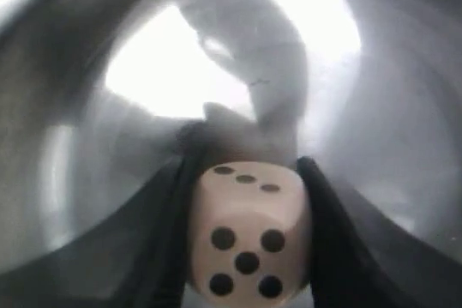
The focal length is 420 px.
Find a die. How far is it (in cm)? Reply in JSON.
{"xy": [250, 222], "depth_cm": 8.4}
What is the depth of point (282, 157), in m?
0.127
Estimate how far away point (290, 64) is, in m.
0.122
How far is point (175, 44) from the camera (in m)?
0.119
